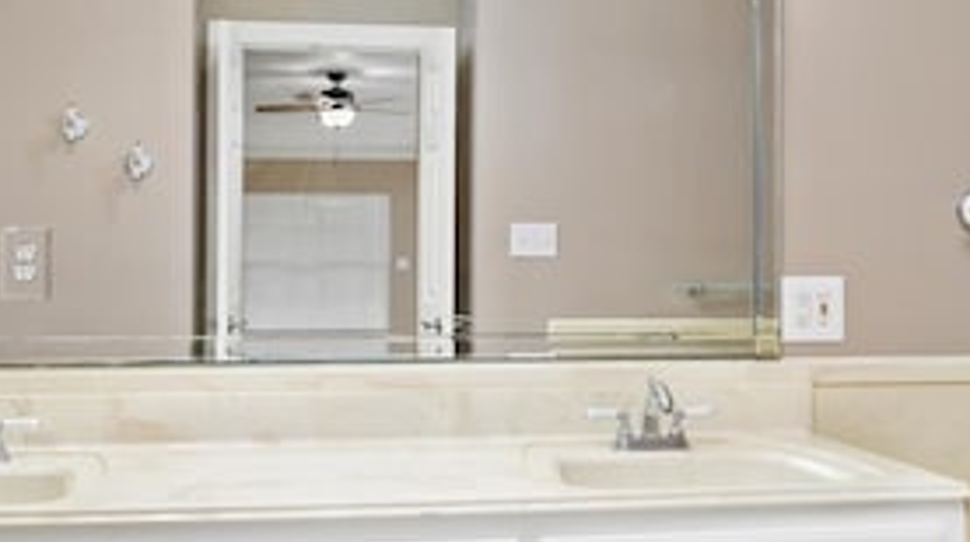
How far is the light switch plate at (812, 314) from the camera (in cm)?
221.5
